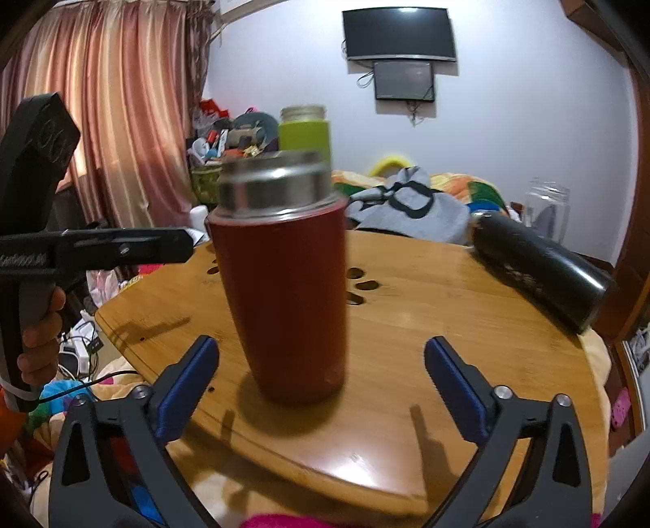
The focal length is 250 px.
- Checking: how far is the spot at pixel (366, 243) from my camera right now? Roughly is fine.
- 339 mm.
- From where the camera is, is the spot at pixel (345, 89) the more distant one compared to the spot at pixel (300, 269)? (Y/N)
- Y.
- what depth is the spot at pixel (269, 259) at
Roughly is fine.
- 91 mm.
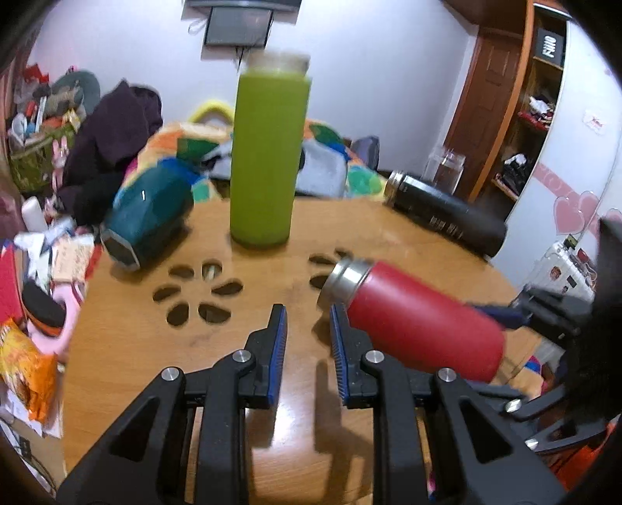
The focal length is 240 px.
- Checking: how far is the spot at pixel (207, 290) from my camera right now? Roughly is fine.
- 182 mm.
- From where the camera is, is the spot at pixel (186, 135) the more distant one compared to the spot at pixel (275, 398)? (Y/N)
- Y.
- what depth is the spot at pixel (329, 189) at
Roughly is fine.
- 475 mm.
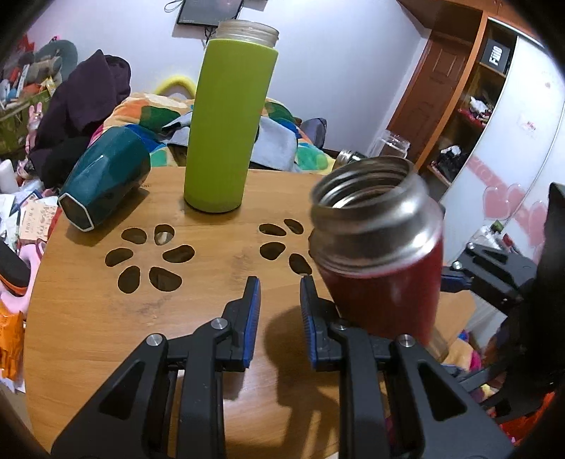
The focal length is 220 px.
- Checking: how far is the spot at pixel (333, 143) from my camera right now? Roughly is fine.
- 2177 mm.
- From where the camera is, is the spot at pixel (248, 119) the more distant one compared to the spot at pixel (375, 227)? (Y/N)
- Y.
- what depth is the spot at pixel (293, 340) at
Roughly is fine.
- 135 mm.
